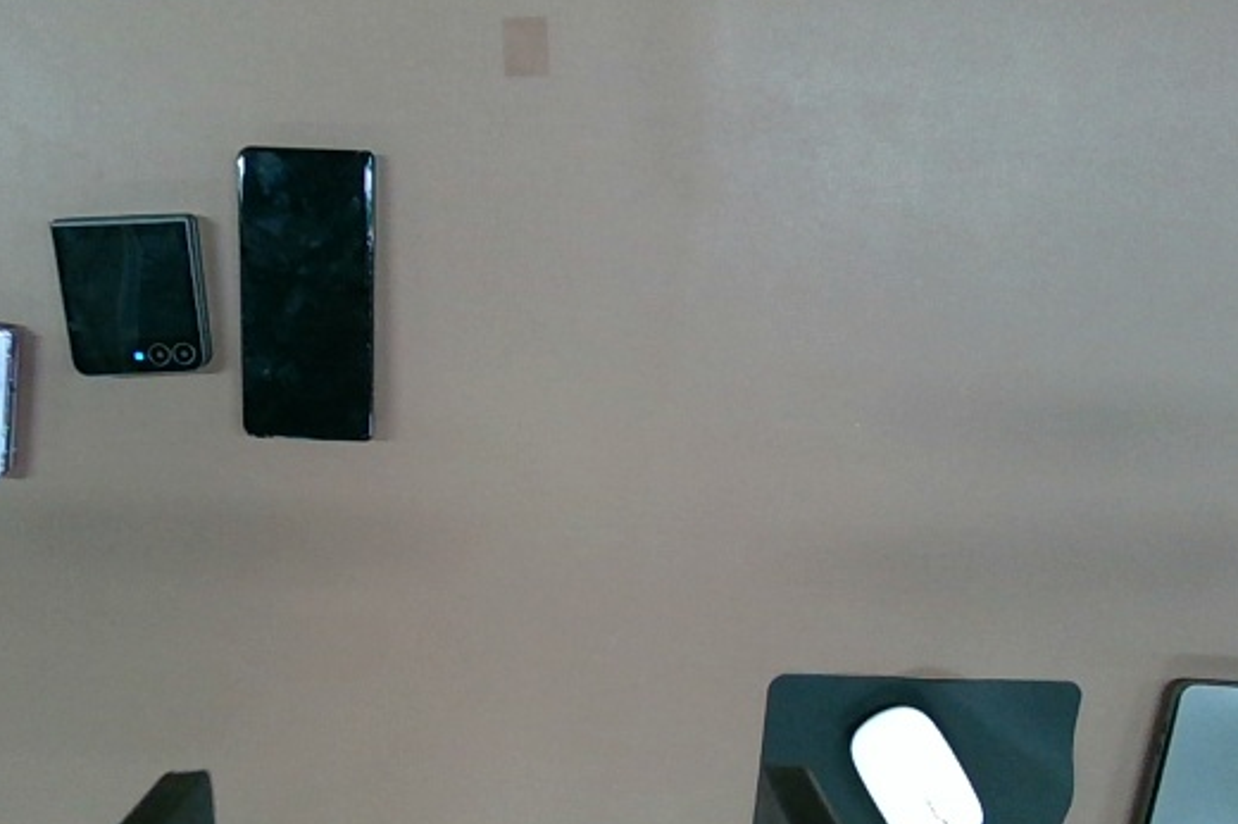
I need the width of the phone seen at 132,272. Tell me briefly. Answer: 7.5 cm, roughly.
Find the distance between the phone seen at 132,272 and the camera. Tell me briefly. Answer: It's 49.0 cm away.
